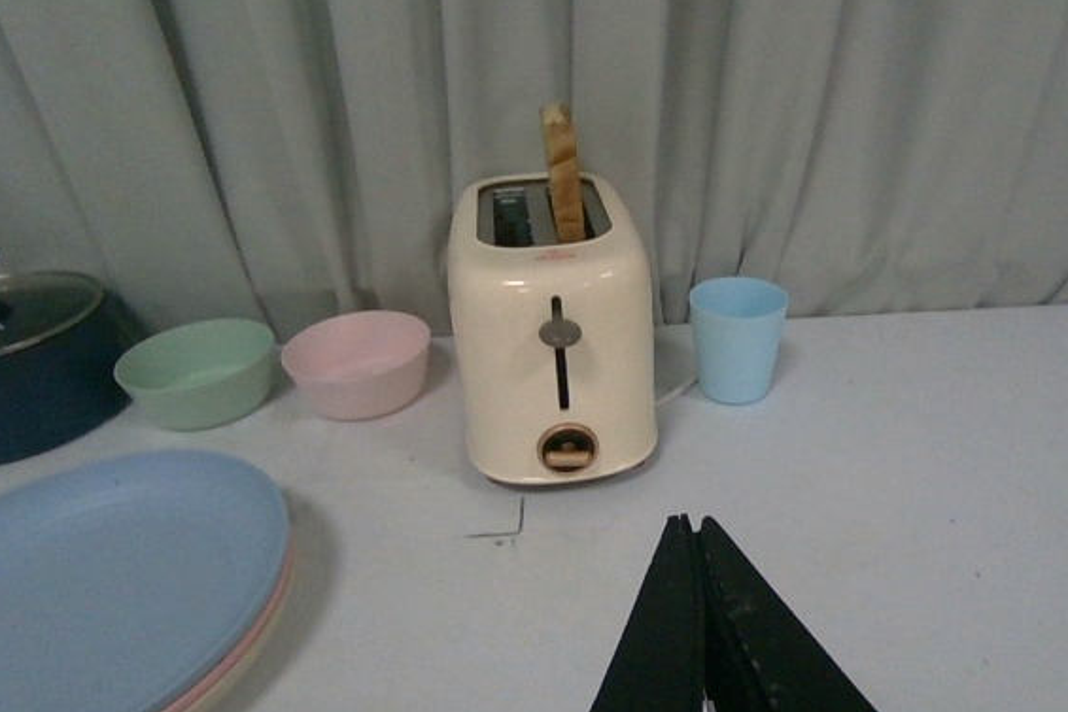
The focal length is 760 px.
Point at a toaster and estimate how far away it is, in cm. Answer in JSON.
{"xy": [551, 316], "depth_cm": 44.5}
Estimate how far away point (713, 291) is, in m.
0.61
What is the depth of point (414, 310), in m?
0.70
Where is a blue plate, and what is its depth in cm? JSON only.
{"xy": [138, 561], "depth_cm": 46.0}
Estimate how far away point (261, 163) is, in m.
0.61
